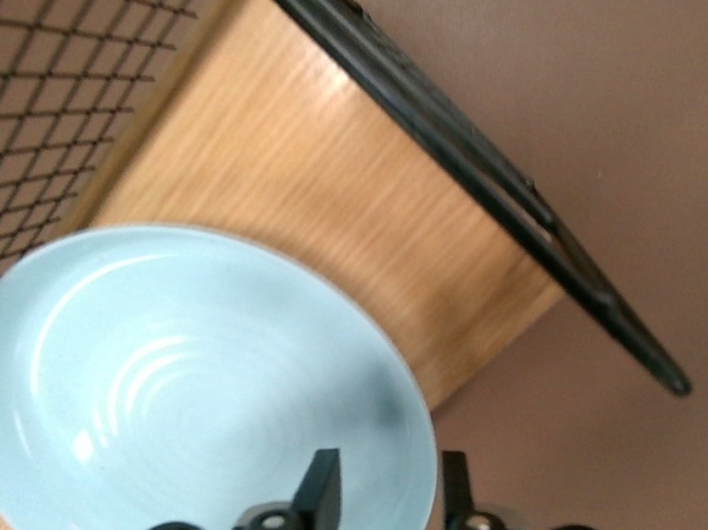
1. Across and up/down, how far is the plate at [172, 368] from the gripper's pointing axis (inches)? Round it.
left by 3 inches, then up by 1 inch
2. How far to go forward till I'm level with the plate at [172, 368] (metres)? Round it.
0.05 metres
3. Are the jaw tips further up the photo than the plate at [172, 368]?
no
